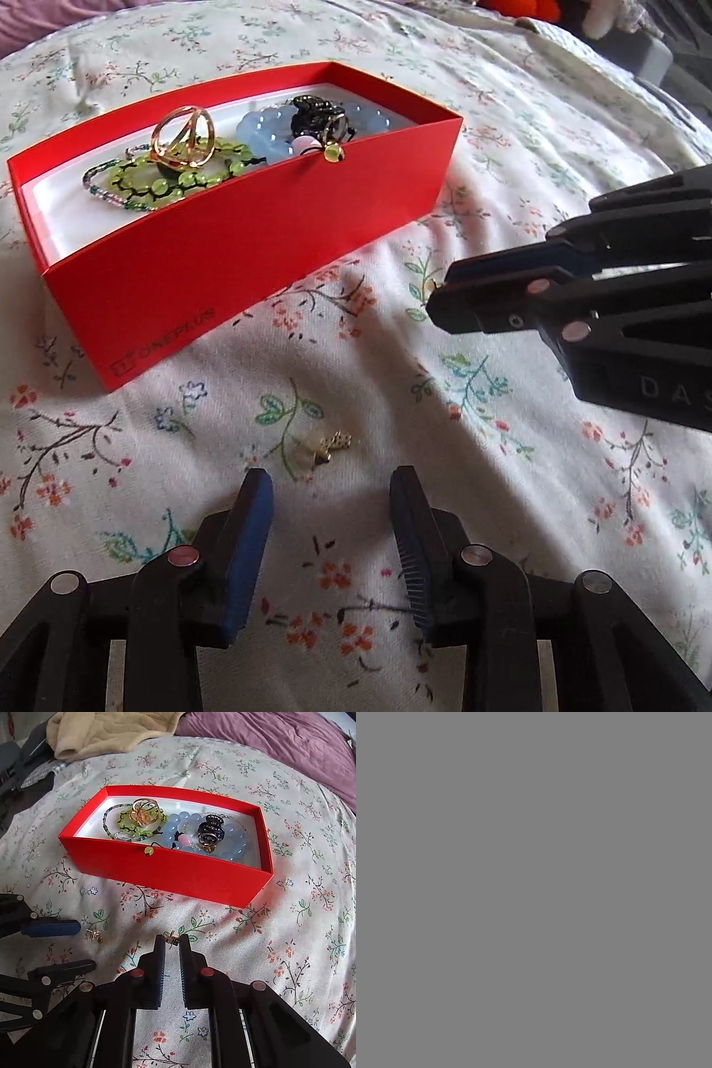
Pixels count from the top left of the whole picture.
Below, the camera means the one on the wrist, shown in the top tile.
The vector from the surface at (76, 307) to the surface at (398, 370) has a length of 0.105 m.
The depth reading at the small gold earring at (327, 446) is 0.124 m.
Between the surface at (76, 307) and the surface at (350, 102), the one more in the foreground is the surface at (76, 307).
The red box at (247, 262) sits 0.129 m from the camera.
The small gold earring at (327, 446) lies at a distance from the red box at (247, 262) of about 0.065 m.
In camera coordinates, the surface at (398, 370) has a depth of 0.141 m.
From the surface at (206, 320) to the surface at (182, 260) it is 0.030 m.
